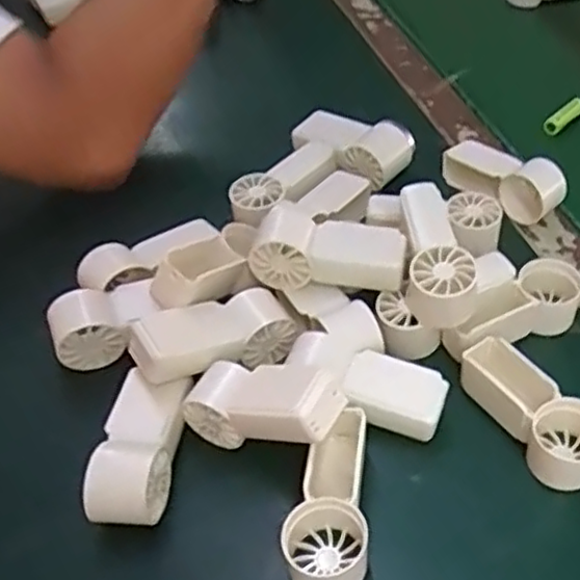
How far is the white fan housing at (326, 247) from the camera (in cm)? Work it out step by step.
Endpoints: (254, 239), (403, 274)
True size ≈ 9.6 cm
Apparent size = √((403 − 254)² + (274 − 239)²) = 153 px
Focal length ≈ 720 px
Depth = focal length × true size / apparent size = 720 × 9.6 / 153 = 45.2 cm
